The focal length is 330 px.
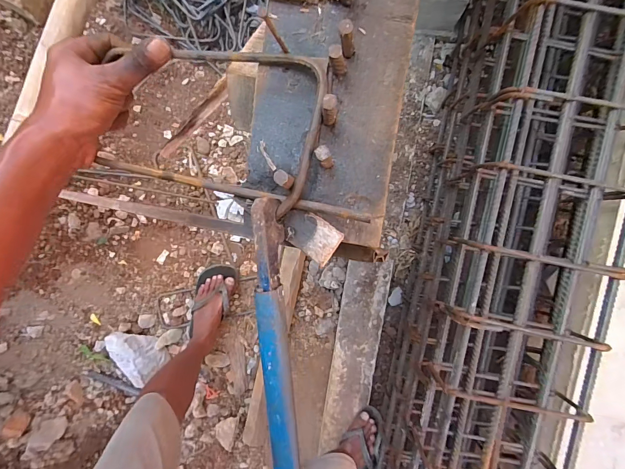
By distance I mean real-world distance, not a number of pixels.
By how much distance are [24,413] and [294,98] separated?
125.1 cm

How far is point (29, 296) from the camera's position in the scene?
91.9 centimetres

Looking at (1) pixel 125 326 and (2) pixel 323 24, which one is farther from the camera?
(1) pixel 125 326

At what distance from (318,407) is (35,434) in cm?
84.7

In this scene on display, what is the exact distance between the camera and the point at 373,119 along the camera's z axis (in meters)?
0.259

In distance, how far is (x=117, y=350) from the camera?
37.76 inches

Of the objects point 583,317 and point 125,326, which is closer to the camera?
point 583,317

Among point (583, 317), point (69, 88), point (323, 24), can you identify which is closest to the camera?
point (323, 24)

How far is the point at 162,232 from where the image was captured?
3.414 ft

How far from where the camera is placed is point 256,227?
23.5 centimetres

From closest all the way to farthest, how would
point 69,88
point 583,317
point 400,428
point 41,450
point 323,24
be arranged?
point 323,24 → point 69,88 → point 583,317 → point 400,428 → point 41,450

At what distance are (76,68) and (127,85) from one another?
45mm

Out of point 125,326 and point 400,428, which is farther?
point 125,326

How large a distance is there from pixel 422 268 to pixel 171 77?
0.937m

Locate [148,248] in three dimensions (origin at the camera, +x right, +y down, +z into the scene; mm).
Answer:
(-519, 45, 1036)

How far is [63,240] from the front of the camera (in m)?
0.950

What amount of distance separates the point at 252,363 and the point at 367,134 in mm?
964

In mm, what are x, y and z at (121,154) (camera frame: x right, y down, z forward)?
(-584, -243, 1001)

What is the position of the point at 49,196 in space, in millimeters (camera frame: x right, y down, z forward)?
(-229, -33, 284)

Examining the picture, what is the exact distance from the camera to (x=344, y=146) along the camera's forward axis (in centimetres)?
26.4

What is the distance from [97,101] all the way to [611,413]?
3.100 feet

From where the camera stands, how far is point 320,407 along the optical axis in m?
1.058

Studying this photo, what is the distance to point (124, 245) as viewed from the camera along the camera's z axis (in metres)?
1.019
